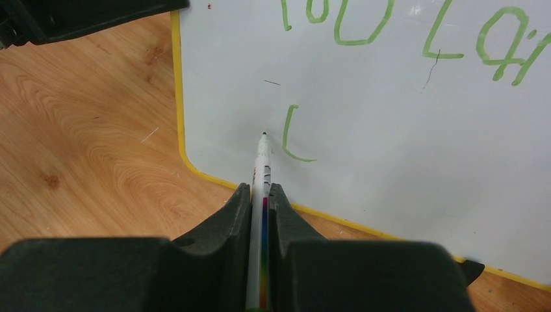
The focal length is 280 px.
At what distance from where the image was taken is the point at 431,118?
0.538 ft

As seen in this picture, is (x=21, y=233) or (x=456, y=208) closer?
(x=456, y=208)

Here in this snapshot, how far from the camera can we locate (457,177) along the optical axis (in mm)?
180

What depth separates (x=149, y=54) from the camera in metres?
0.31

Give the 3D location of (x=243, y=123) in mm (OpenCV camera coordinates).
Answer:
(-22, -22, 206)

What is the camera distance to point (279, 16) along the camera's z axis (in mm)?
156

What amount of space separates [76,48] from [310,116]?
298mm

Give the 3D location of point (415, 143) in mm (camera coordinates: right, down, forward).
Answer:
(90, -7, 175)

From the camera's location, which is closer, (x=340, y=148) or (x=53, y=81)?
(x=340, y=148)

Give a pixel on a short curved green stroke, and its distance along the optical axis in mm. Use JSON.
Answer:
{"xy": [285, 140], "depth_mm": 203}

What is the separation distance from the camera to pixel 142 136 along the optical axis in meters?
0.29

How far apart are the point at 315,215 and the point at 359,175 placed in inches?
3.01

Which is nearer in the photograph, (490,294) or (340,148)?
(340,148)

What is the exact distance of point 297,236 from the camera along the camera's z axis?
8.0 centimetres

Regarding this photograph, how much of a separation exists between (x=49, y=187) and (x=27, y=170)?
31 millimetres

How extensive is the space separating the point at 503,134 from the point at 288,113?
0.13 meters

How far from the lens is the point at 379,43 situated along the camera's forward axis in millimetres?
149

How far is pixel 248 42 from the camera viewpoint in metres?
0.17

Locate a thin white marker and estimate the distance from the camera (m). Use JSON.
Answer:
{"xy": [262, 166], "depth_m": 0.165}
